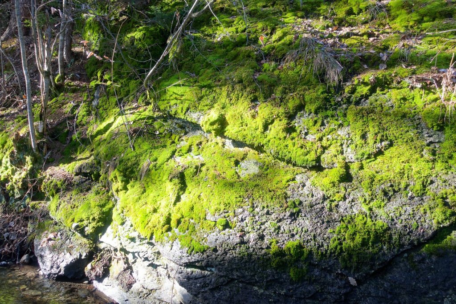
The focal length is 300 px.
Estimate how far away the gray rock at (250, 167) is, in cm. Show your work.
Edges: (235, 170), (261, 163)
Actual span: about 34.4 cm
Apparent span = sqrt((261 - 235)^2 + (170 - 163)^2) = 27 px
Depth = focal length * actual span / apparent span = 300 * 34.4 / 27 = 382.2 cm
